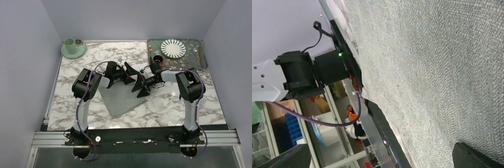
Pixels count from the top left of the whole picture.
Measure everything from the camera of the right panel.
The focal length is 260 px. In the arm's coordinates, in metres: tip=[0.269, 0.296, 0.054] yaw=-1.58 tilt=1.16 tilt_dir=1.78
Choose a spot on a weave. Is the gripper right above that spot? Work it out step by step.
Weave: at (441, 42)
Going straight down, the gripper lands at: (442, 122)
Gap right in the image ≈ -0.017 m
Gap up in the image ≈ 0.052 m
Image right, in the arm's axes = (cos(yaw), sin(yaw)) = (cos(-1.58), sin(-1.58)) = (-0.009, -1.000)
Image up, in the arm's axes = (-sin(yaw), cos(yaw)) = (1.000, -0.009)
Move = gap right × image right + gap up × image up = -0.017 × (-0.009, -1.000) + 0.052 × (1.000, -0.009) = (0.052, 0.017) m
Target = tip + move = (0.269, 0.296) + (0.052, 0.017) = (0.321, 0.313) m
Distance to move = √(0.052² + 0.017²) = 0.055 m
Lined up (within 0.02 m)? 0.055 ≥ 0.02, so no
